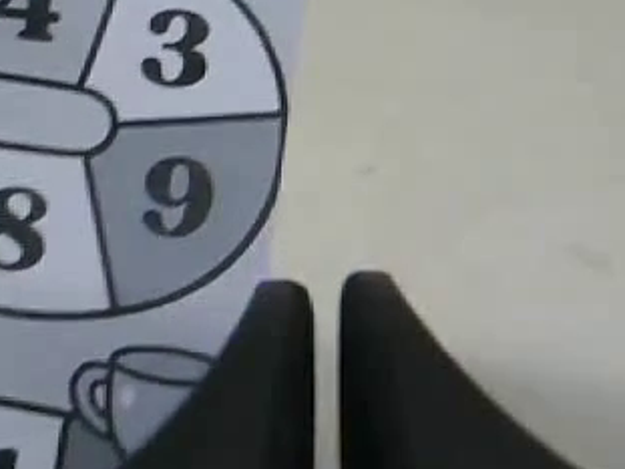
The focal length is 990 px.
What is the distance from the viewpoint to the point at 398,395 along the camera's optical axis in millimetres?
88

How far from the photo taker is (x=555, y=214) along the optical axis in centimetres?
26.0

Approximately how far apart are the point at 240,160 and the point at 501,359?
0.281 feet

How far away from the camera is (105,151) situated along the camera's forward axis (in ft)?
0.899

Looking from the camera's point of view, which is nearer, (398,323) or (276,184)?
(398,323)

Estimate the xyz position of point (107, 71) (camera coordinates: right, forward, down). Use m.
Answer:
(-0.058, 0.276, -0.046)

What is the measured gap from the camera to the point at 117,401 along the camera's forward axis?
0.877 ft

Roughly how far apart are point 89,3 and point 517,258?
139 millimetres

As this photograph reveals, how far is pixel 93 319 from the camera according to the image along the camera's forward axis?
270mm

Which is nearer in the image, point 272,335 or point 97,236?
point 272,335

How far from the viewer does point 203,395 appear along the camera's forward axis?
0.090m

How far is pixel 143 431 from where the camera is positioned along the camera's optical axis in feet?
0.873

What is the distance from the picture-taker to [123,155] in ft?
0.897

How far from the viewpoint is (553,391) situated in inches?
10.09

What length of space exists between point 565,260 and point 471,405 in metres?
0.179

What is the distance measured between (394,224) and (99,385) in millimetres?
89

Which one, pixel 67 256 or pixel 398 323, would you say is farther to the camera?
pixel 67 256

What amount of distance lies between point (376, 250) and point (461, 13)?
6.9 cm

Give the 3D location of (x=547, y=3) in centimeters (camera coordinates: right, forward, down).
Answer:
(6.4, 26.5, -6.3)

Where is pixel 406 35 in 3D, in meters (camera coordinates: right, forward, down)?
(0.026, 0.268, -0.055)

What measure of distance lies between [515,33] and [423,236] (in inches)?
2.38
